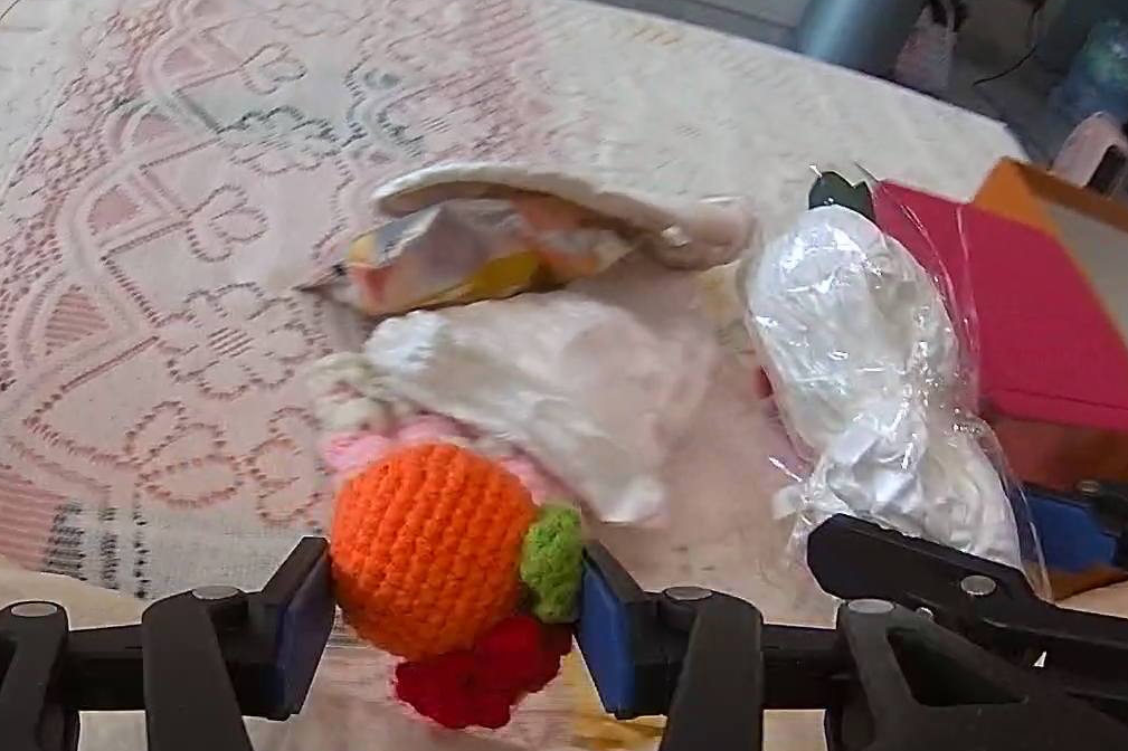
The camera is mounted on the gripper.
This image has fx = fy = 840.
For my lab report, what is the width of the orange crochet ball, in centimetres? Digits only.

3.2

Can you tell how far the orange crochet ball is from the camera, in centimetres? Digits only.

13.4

